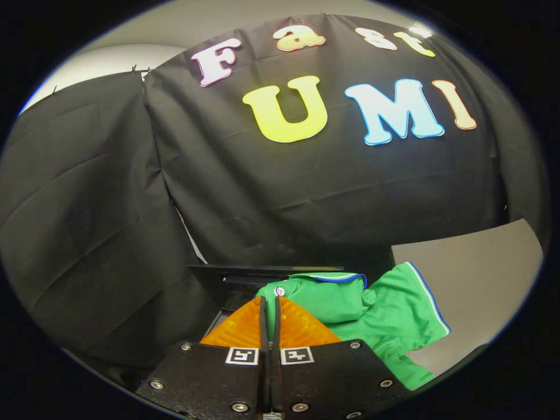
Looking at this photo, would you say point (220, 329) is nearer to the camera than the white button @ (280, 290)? yes
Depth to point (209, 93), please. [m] I'd say 0.65 meters.
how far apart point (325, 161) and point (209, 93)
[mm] roughly 610 millimeters
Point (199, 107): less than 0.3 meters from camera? no
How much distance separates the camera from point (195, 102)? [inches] It's about 26 inches away.
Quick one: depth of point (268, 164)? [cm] Somewhere near 75 centimeters.
